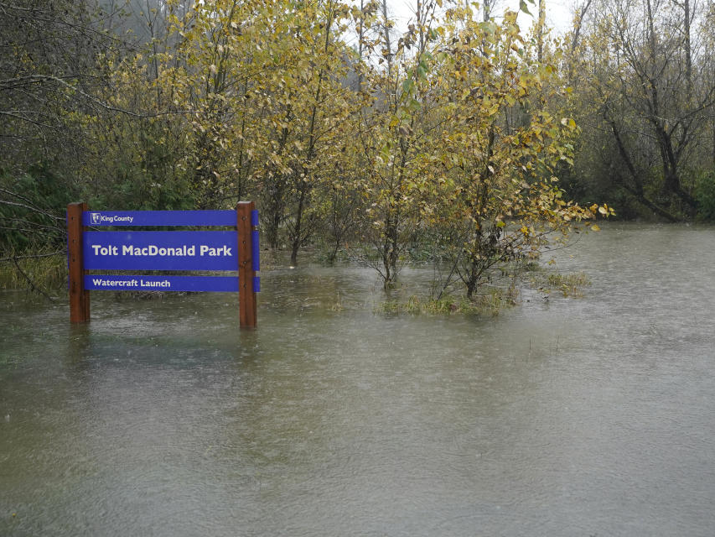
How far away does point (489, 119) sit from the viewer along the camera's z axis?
9829 millimetres

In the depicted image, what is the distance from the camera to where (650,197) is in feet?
110

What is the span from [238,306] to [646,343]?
533 cm

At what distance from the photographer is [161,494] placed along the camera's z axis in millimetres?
4136

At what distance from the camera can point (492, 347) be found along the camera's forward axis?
7888 mm

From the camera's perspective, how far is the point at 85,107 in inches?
318

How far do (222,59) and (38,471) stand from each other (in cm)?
891

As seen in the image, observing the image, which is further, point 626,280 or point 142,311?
point 626,280

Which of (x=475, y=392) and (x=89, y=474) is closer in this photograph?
(x=89, y=474)

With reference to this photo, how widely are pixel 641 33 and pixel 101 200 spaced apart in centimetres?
2606

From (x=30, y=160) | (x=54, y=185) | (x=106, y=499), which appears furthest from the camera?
(x=54, y=185)

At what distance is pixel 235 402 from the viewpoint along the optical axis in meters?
5.88

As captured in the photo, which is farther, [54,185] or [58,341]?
[54,185]

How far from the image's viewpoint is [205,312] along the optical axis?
1015 cm

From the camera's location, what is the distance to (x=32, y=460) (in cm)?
466

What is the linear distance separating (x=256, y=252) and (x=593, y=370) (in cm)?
391

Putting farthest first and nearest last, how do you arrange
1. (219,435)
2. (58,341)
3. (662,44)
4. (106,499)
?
(662,44) → (58,341) → (219,435) → (106,499)

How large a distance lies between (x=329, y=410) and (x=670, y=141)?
3033cm

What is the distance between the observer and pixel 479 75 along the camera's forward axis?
10782 millimetres

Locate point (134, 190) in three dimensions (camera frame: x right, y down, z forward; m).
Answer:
(-3.21, -1.13, 11.06)

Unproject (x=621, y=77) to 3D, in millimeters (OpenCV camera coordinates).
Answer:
(10733, -7751, 30965)

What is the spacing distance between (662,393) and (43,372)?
529cm

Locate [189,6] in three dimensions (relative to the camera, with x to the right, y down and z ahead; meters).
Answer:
(-2.67, -4.17, 12.23)
